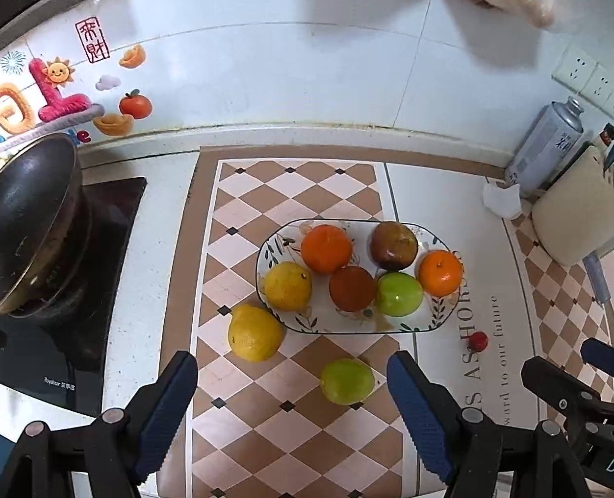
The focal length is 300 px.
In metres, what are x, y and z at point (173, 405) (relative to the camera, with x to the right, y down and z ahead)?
(-0.045, 0.052, 0.084)

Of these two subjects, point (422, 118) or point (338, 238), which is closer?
point (338, 238)

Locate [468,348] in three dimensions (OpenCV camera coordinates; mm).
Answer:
(230, 135, 364)

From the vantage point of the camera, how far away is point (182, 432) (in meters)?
0.294

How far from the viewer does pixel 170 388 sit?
0.084m

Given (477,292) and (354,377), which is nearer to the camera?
(354,377)

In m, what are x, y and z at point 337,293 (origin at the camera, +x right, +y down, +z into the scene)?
(0.035, 0.052, 0.347)

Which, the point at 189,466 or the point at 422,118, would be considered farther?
the point at 422,118

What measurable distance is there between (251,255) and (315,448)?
0.269 meters

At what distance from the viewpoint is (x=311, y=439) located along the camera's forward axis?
30.4 cm

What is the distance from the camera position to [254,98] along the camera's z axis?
0.438 m

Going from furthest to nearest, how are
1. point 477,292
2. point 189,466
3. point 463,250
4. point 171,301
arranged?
point 463,250, point 477,292, point 171,301, point 189,466

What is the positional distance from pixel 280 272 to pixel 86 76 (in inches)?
17.71

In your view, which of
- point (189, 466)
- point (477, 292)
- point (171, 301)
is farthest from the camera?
point (477, 292)

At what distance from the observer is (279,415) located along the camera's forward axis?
0.316 metres

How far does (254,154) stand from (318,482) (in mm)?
509

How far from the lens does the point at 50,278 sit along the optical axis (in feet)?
0.954

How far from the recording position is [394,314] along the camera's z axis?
34.4 cm

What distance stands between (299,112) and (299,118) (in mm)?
13

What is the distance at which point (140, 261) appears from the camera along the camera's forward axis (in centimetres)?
40.0

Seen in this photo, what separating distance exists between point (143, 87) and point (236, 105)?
0.159 metres

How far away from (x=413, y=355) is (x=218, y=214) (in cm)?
34.6

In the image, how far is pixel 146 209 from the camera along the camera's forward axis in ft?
1.460
